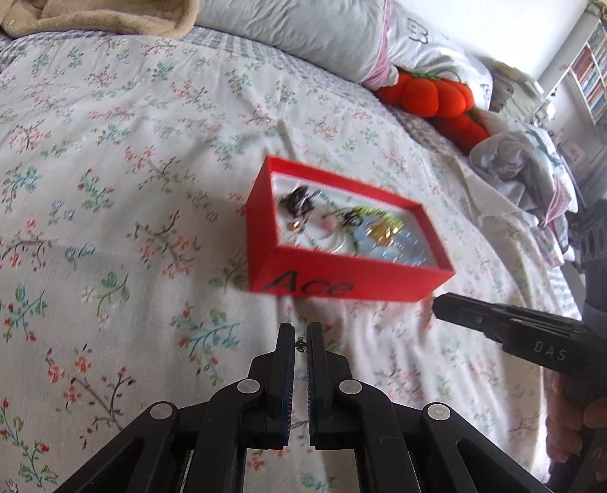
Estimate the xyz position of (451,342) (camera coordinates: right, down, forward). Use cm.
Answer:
(15.9, 9.4, 26.2)

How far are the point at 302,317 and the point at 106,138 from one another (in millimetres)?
261

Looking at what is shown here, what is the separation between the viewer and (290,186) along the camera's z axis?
0.23 metres

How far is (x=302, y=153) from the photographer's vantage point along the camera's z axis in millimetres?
342

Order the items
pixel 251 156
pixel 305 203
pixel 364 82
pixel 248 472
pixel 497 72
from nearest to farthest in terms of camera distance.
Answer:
pixel 248 472 → pixel 305 203 → pixel 251 156 → pixel 364 82 → pixel 497 72

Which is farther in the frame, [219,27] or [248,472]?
[219,27]

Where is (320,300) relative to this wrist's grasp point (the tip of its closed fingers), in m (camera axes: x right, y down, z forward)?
(0.013, 0.001, 0.093)

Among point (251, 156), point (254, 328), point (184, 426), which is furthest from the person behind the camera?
point (251, 156)

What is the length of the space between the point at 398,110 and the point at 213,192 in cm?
76.2

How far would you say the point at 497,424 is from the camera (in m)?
0.21

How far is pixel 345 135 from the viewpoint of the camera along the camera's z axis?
0.46 metres

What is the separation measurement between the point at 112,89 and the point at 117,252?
0.31 m

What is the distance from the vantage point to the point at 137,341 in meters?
0.14

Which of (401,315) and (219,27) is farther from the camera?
(219,27)

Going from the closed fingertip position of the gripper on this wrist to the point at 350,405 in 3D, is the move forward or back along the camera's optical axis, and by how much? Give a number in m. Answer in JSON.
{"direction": "back", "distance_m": 0.060}

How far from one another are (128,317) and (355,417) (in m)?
0.15

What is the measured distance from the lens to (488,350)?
0.937ft

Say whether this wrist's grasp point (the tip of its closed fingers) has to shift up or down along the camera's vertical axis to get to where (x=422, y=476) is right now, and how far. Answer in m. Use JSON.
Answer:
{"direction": "down", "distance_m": 0.024}

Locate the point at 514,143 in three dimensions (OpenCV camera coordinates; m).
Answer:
(0.603, -0.322, 0.581)

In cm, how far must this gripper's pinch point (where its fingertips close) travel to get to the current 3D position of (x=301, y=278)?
6.6

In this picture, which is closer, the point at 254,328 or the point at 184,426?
the point at 184,426

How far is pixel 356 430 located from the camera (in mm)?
64

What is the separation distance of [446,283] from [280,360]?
0.30 metres

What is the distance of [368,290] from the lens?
0.23m

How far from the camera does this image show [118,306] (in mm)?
147

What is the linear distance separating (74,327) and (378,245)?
0.24 m

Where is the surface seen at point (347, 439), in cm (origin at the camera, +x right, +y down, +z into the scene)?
(1.2, 5.1, 6.4)
